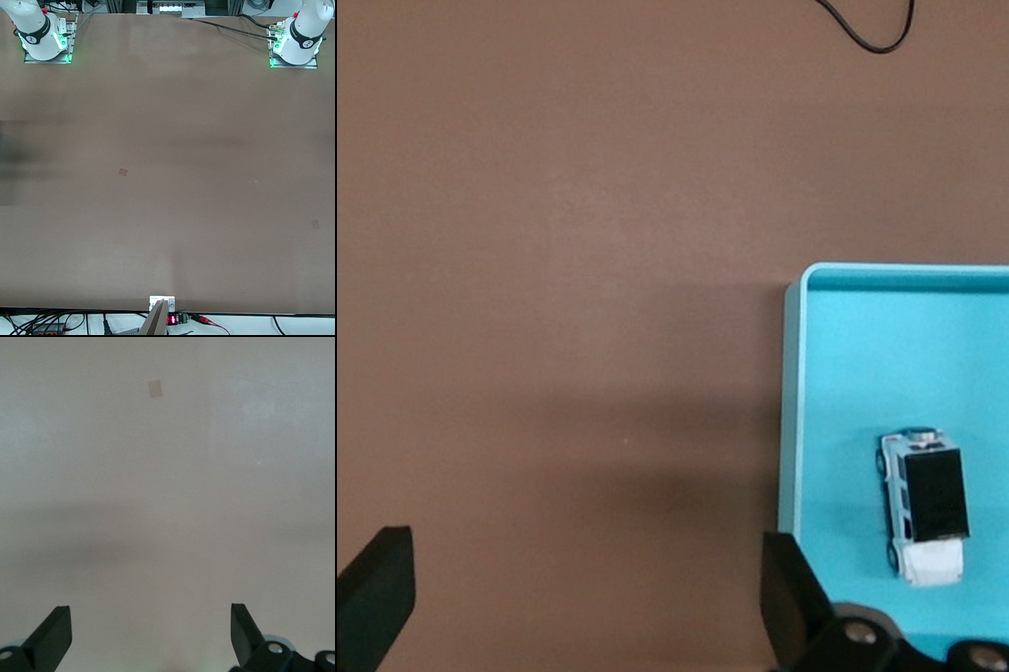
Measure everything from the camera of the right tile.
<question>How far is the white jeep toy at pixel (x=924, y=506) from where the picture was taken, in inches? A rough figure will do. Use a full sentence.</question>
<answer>In this image, the depth of the white jeep toy at pixel (x=924, y=506) is roughly 19 inches.</answer>
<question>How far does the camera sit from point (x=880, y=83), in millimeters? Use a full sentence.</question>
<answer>Point (x=880, y=83) appears at a camera distance of 502 millimeters.</answer>
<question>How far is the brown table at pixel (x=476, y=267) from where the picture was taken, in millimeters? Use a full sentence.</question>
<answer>The brown table at pixel (x=476, y=267) lies at roughly 504 millimeters from the camera.</answer>
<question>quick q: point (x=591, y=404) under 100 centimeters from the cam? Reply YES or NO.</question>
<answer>YES</answer>
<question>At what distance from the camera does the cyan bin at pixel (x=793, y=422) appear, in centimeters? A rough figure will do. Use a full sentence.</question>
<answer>From the lens, the cyan bin at pixel (x=793, y=422) is about 44 centimeters away.</answer>
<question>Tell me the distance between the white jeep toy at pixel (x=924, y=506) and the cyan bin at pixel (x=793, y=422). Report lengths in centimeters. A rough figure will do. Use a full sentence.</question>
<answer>Going straight from the white jeep toy at pixel (x=924, y=506) to the cyan bin at pixel (x=793, y=422) covers 13 centimeters.</answer>
